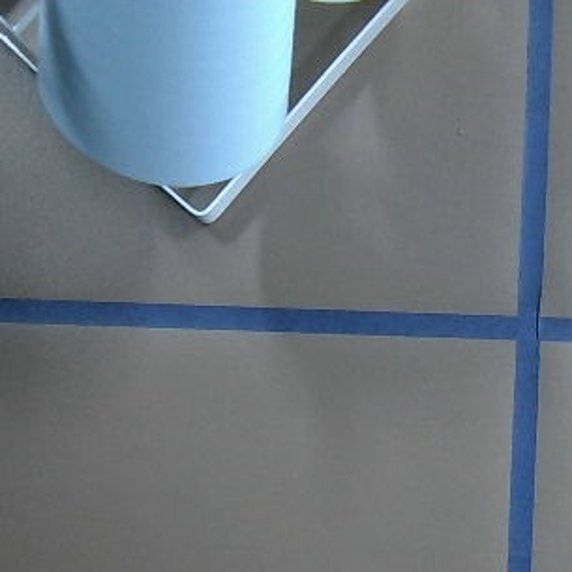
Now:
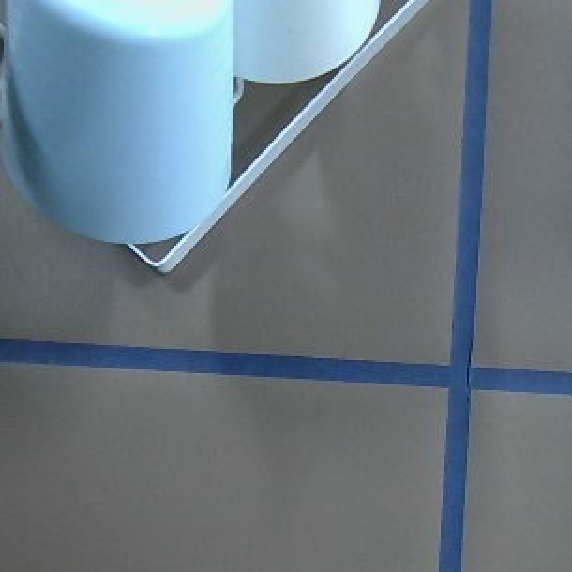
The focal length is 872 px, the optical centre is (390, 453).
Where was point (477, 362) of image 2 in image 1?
[546, 312]
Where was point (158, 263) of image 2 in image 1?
[202, 212]
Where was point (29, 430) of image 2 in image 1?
[69, 396]
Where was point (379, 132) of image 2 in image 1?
[436, 62]
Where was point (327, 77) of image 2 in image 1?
[378, 3]
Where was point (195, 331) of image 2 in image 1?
[243, 285]
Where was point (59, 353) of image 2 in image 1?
[98, 313]
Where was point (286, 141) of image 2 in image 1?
[335, 75]
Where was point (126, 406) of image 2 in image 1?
[172, 368]
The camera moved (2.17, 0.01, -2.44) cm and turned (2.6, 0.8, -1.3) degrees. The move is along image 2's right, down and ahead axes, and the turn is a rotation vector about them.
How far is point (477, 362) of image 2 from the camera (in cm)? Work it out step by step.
In image 1: (546, 312)
Lens distortion: small
With the camera's turn undone = (546, 312) rotated by (-2.6, -0.8, 1.3) degrees = (535, 356)
Disparity in x = 535 - 477 = 58 px
Pixels from centre = 535 - 390 = 145 px
Depth = (focal length * move right - pixels from centre * move ahead) / disparity = (872 * 2.17 - 145 * (-2.44)) / 58 = (1892.24 - (-353.8)) / 58 = 2246.04 / 58 = 38.7 cm
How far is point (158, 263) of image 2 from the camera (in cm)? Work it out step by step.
In image 1: (202, 212)
Lens distortion: small
With the camera's turn undone = (202, 212) rotated by (-2.6, -0.8, 1.3) degrees = (196, 249)
Disparity in x = 196 - 158 = 38 px
Pixels from centre = 196 - 390 = -194 px
Depth = (focal length * move right - pixels from centre * move ahead) / disparity = (872 * 2.17 - (-194) * (-2.44)) / 38 = (1892.24 - 473.36) / 38 = 1418.88 / 38 = 37.3 cm
